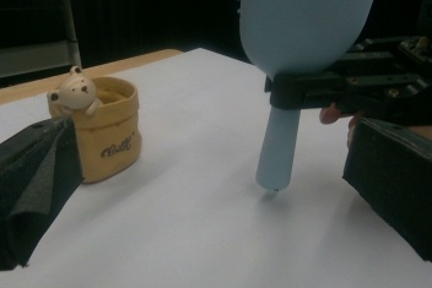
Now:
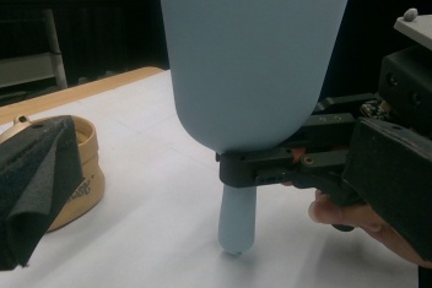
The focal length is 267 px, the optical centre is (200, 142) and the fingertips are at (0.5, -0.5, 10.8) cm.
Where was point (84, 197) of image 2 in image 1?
[125, 152]
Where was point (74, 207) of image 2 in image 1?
[117, 160]
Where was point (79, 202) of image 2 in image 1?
[121, 156]
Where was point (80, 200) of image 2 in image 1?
[122, 154]
